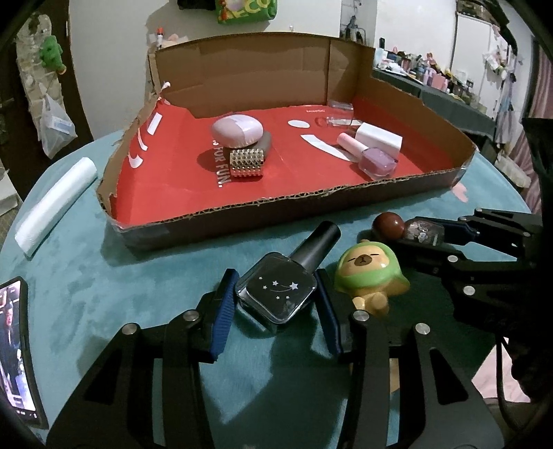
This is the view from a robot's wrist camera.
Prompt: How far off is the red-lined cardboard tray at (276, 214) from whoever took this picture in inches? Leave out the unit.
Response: 5.5

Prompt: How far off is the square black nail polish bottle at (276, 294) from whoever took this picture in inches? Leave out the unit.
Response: 3.9

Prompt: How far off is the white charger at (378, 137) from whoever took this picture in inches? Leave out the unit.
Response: 8.6

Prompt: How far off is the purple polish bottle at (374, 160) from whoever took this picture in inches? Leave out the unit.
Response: 7.6

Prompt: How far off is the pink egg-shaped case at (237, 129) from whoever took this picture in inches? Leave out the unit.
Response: 7.1

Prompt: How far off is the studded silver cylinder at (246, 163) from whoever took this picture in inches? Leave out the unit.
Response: 7.3

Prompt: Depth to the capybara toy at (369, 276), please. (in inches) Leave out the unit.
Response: 3.9

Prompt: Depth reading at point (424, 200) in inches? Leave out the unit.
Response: 7.4

